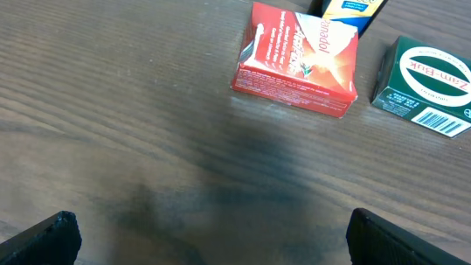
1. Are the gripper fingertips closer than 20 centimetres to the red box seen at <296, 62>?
Yes
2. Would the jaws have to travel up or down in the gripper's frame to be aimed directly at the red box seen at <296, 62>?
Up
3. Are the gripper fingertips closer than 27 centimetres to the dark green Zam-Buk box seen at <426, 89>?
Yes
